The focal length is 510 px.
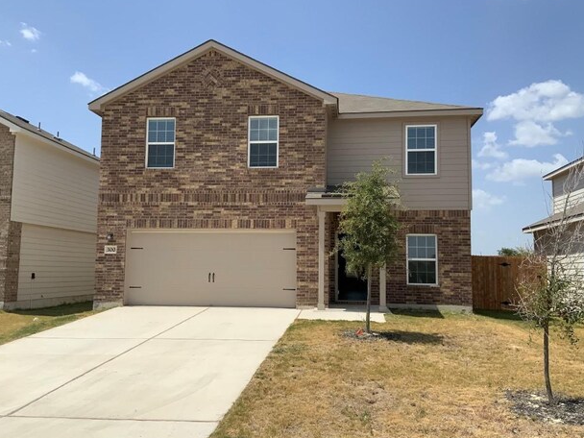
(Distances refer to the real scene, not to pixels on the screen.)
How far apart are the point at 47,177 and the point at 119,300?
604 cm

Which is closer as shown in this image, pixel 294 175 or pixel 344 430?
pixel 344 430

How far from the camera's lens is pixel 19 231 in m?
16.3

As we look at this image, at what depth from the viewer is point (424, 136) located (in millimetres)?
15639

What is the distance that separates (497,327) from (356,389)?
6.73 m

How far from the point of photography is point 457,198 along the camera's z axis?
15193 millimetres

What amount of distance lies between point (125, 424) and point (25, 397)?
2.07 m

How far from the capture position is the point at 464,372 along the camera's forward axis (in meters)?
8.03

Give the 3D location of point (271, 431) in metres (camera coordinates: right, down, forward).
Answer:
(-0.22, 2.31, 5.53)

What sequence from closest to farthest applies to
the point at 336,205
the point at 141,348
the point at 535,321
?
the point at 535,321
the point at 141,348
the point at 336,205

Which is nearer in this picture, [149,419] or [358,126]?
[149,419]

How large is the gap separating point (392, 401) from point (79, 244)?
16.7 metres

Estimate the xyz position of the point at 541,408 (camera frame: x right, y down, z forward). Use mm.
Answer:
(3072, 2338, 6307)

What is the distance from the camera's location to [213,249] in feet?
49.1

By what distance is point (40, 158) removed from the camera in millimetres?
17493

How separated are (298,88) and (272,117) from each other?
1123 mm

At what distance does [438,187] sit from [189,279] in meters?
7.88

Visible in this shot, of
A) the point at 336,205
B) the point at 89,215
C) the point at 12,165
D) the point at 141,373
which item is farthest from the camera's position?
the point at 89,215

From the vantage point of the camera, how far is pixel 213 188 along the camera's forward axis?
49.0 ft

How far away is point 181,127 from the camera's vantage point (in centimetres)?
1526

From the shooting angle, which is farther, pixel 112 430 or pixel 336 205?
pixel 336 205

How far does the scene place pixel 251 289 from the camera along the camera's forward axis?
1472 cm

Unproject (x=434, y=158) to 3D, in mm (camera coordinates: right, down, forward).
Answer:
(4311, -1815, 15475)
